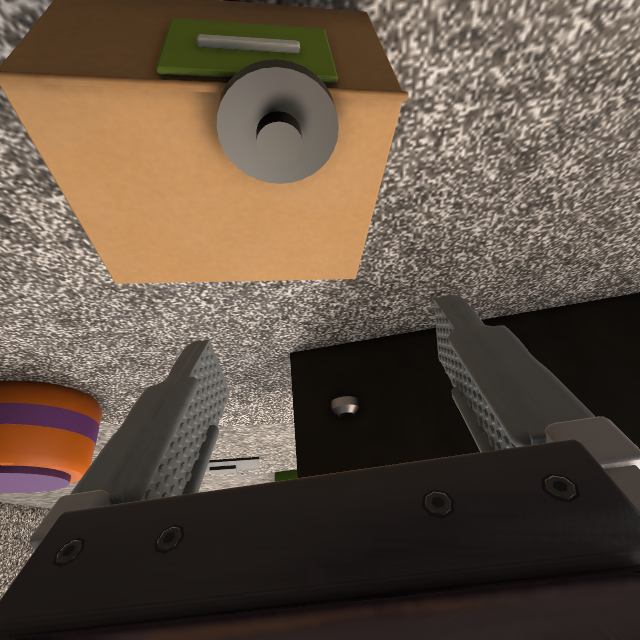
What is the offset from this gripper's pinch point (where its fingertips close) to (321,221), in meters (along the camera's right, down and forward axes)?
(-0.001, -0.090, 0.138)

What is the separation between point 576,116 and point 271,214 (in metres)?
0.341

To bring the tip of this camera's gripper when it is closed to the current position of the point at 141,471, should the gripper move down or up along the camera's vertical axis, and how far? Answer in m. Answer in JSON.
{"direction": "down", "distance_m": 0.026}

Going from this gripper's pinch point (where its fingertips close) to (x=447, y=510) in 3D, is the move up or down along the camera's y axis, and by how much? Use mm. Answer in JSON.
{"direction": "down", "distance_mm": 16}

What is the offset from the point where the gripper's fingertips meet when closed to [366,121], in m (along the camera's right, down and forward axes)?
(0.027, -0.135, 0.074)

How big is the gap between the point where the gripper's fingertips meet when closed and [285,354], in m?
0.597

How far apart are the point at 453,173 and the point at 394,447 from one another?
424 millimetres

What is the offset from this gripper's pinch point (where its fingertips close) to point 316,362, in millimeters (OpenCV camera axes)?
(-9, 71, 562)

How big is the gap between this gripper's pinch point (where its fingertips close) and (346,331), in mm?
541

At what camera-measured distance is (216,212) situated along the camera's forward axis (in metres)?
0.274

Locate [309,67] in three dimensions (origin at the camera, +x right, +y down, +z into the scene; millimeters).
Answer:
(-6, -146, 213)

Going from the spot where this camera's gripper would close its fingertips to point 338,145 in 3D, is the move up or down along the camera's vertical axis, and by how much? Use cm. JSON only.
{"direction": "up", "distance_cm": 12.5}

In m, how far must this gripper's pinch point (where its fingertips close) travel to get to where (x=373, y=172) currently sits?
0.160

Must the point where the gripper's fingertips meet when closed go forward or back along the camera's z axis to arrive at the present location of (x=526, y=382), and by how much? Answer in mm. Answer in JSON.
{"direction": "back", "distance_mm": 64}

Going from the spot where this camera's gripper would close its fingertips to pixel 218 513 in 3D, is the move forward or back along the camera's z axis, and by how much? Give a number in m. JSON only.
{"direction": "back", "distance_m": 0.091}

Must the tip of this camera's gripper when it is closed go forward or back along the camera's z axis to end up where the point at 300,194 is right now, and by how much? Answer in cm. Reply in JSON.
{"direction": "forward", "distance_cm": 11.5}

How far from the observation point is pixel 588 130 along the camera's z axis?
0.392 m

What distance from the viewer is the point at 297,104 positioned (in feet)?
0.658

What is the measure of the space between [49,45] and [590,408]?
760mm

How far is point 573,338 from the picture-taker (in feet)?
2.146
